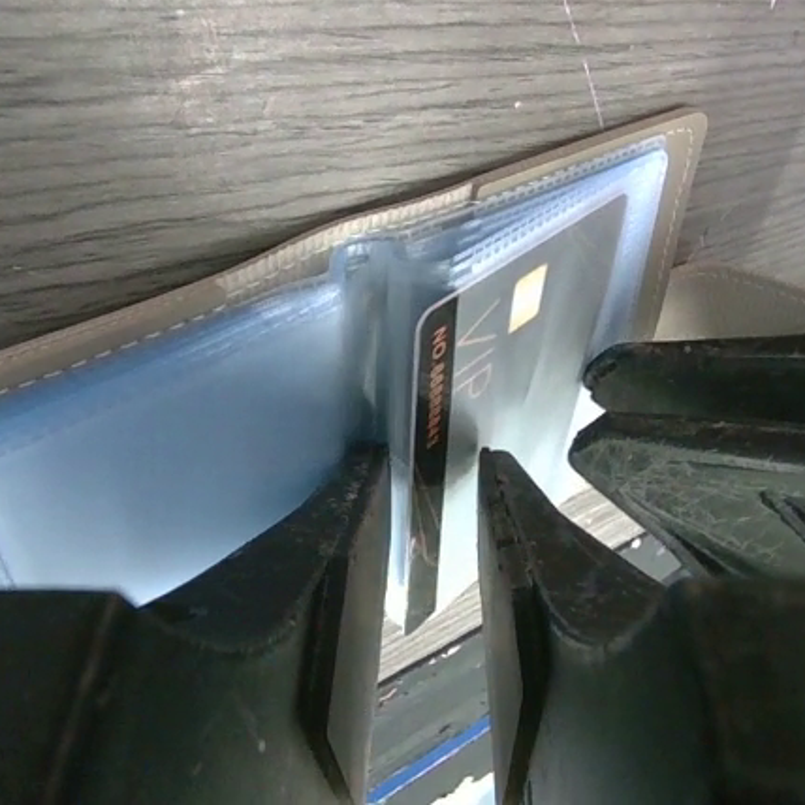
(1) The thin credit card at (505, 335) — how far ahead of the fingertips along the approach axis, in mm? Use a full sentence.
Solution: Along the gripper's pointing direction, the thin credit card at (505, 335) lies ahead of the fingertips by 12 millimeters.
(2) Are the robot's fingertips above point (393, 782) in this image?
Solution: Yes.
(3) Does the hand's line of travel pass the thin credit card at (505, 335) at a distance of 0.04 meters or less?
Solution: Yes.
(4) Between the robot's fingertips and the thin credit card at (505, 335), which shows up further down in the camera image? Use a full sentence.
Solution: The robot's fingertips are further down in the camera image.
